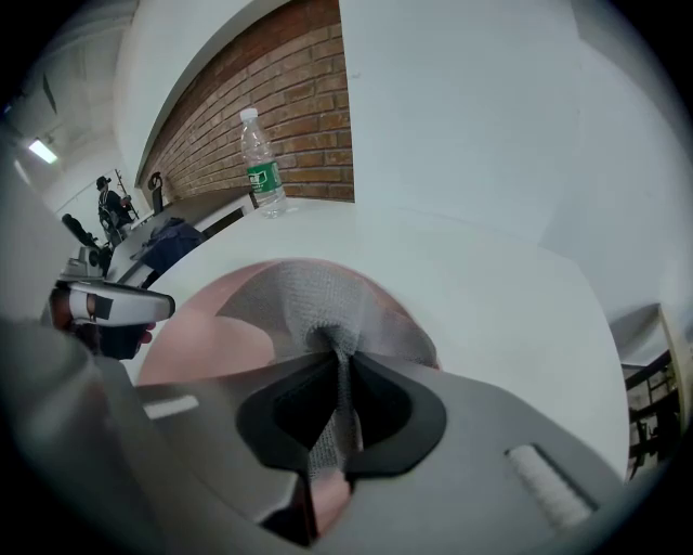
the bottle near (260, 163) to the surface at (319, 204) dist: 6.3 inches
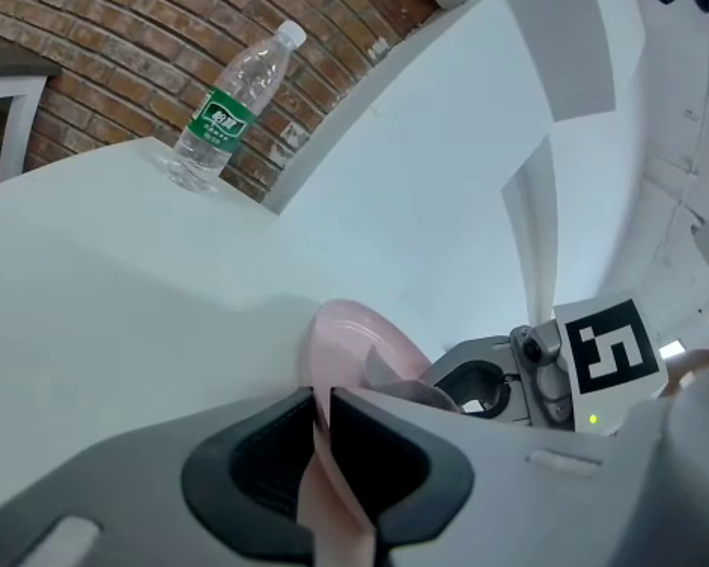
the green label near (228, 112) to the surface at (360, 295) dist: 13.8 inches
